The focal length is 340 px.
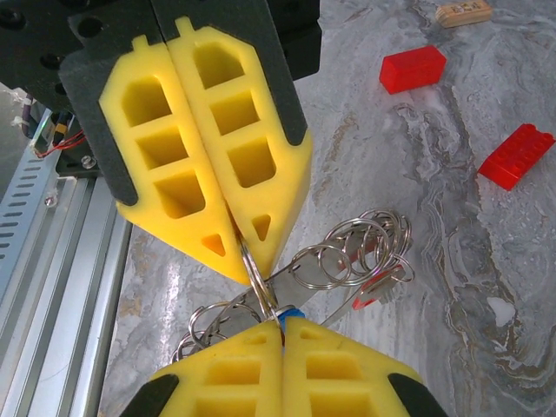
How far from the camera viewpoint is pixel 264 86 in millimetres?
82

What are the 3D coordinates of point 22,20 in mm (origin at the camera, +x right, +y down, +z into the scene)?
(-64, -47, 84)

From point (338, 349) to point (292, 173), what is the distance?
0.042 m

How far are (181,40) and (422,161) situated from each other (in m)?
0.292

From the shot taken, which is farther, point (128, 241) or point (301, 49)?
point (128, 241)

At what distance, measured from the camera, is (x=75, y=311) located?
0.873ft

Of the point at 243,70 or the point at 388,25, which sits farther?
the point at 388,25

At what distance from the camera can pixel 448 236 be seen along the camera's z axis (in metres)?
0.282

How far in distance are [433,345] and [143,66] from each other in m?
0.249

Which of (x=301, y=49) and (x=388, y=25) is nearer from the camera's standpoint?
(x=301, y=49)

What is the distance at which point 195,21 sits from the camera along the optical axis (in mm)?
81

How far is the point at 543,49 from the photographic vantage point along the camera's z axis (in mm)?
403

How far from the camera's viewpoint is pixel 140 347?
0.248 m

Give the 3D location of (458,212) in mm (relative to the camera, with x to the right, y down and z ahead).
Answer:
(156, 3, 293)

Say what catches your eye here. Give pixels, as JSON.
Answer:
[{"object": "keyring", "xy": [261, 287]}, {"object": "red-headed key", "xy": [369, 298]}]

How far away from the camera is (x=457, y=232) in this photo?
283 millimetres

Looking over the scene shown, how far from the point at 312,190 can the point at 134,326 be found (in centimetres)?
18.5

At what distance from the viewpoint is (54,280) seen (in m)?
0.281
